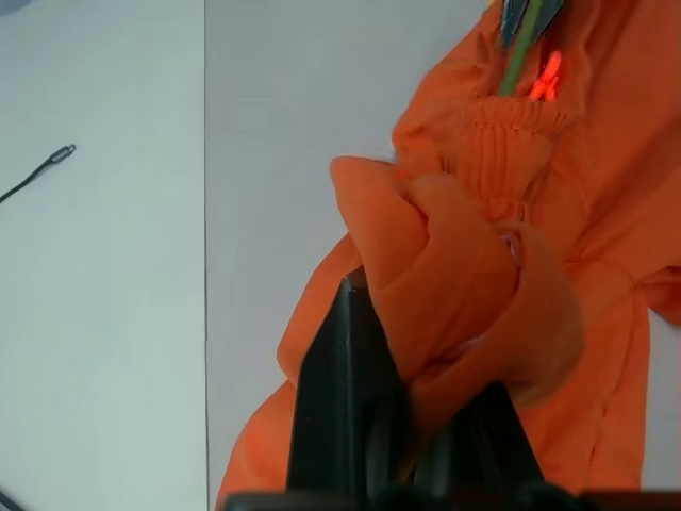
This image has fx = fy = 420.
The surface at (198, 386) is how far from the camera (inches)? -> 11.1 in.
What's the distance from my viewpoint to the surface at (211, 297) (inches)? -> Maybe 12.0 in.
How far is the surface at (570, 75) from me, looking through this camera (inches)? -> About 7.7 in.
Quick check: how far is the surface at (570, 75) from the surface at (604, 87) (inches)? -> They're about 0.8 in apart.
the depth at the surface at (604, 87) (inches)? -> 7.9 in from the camera.
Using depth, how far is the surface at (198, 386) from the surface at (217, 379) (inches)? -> ~0.6 in
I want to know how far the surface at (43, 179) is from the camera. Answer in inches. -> 17.7 in or so.
